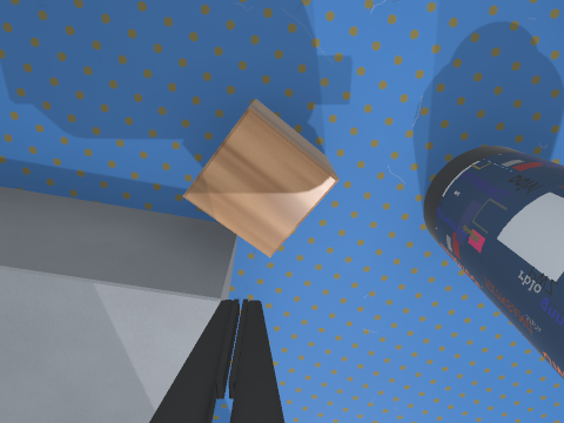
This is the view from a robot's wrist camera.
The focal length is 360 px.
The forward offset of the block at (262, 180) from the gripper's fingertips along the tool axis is 5.0 centimeters.
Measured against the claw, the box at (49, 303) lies left.
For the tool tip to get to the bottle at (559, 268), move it 8.4 centimeters right, 0.7 centimeters up and 0.8 centimeters forward.
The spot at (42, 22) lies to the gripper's left.
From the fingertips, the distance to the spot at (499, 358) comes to 19.9 centimeters.
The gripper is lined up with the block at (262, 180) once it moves 0.3 centimeters right and 1.9 centimeters up.
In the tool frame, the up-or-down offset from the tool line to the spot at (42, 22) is 7.6 centimeters up.
